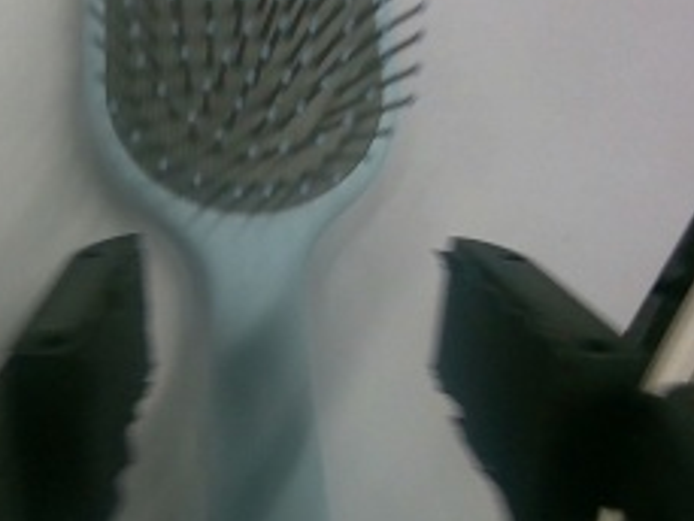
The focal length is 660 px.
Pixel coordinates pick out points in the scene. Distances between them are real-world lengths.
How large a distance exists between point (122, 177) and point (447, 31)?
0.094 m

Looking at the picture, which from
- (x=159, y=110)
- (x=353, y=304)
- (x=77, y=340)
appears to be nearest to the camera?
(x=77, y=340)

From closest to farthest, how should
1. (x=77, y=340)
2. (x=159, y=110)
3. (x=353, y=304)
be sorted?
1. (x=77, y=340)
2. (x=159, y=110)
3. (x=353, y=304)

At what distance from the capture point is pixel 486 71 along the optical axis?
0.595 ft

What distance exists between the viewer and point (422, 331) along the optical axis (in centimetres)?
16.8

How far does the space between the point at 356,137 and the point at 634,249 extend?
83 millimetres

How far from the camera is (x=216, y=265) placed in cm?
14.5

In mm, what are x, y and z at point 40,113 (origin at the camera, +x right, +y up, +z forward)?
(-75, 36, 151)

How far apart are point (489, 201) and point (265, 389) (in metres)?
0.076

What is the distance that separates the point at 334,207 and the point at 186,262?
38 mm

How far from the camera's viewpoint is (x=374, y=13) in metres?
0.151

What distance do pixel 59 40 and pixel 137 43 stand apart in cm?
3.0

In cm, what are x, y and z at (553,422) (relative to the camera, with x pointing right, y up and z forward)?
(2.2, -1.8, 7.8)

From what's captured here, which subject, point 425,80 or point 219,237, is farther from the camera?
point 425,80

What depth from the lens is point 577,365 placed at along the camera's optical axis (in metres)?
0.077

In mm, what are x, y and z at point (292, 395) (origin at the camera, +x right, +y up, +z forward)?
(-13, -30, 147)

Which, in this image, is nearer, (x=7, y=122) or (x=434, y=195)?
(x=7, y=122)

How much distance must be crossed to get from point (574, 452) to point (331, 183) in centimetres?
8.4

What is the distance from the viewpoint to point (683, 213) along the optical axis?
0.189 meters

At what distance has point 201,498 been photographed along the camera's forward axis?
0.151 metres

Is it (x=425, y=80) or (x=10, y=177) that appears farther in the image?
(x=425, y=80)

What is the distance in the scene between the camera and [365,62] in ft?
0.491

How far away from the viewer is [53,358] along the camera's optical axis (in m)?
0.067
